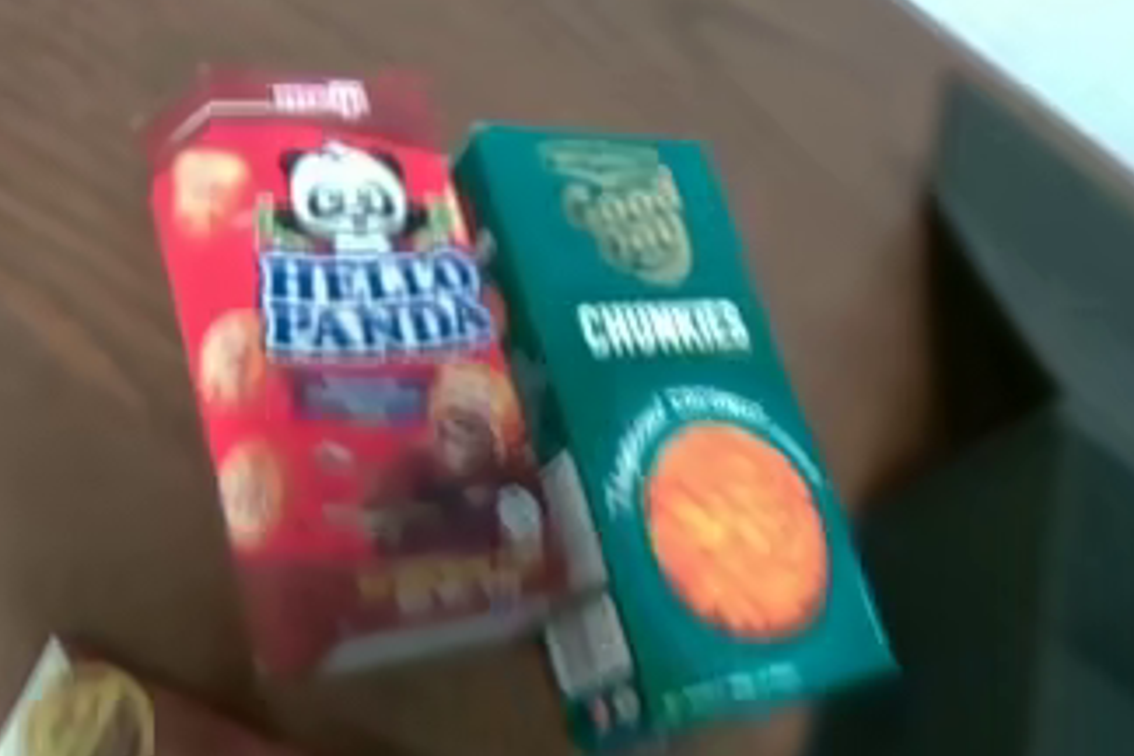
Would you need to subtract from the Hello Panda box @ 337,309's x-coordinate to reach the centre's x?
no
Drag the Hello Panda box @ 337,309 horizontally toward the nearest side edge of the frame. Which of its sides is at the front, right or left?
left
